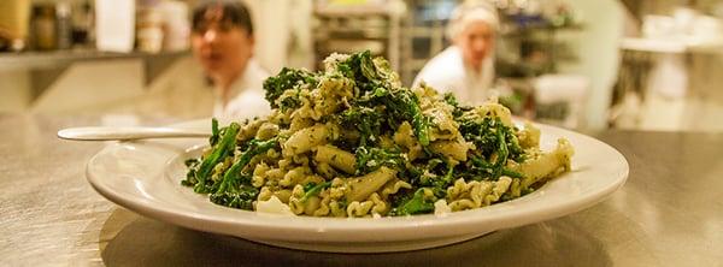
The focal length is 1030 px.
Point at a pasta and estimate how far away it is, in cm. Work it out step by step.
Pixel: (370, 149)
Opposite edges: (189, 160), (572, 149)
Size in the image = √((572 - 189)² + (160 - 149)²) = 383 px
Physical size ≈ 21.1 cm
Distance from the camera = focal length · physical size / size in the image = 1030 · 21.1 / 383 = 56.7 cm
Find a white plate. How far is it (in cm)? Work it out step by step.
Pixel: (184, 207)
Opposite edges: (90, 182), (611, 193)
Size in the image = √((611 - 90)² + (193 - 182)²) = 521 px
Physical size ≈ 25.0 cm
Distance from the camera = focal length · physical size / size in the image = 1030 · 25.0 / 521 = 49.4 cm
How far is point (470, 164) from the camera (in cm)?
57.4
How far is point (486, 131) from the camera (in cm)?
59.8
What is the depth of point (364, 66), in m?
0.587
